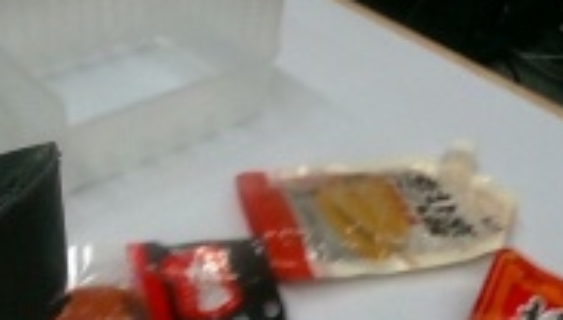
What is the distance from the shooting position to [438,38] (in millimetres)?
1761

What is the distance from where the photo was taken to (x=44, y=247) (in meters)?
0.081

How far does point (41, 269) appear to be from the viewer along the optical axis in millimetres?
81

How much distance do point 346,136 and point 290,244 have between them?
0.140 m

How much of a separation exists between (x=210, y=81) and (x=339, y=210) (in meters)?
0.113

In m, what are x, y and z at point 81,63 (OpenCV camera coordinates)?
(-0.147, -0.072, 0.490)

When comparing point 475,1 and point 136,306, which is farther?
point 475,1

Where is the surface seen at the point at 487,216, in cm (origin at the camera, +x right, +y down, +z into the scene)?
(12.0, 3.3, 39.3)

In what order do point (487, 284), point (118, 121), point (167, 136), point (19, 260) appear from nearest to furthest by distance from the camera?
1. point (19, 260)
2. point (487, 284)
3. point (118, 121)
4. point (167, 136)

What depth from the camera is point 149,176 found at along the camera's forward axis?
0.401 meters

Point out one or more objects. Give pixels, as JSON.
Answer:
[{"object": "clear plastic container", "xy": [69, 44]}]

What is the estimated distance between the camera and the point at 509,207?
0.396 meters

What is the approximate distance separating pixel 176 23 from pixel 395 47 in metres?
0.196

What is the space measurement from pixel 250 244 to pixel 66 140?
4.39 inches

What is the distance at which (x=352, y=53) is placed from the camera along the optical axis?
0.567 meters

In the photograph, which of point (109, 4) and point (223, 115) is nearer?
point (223, 115)

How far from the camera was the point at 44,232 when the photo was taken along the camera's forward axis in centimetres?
8.1

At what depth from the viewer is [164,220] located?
0.371m
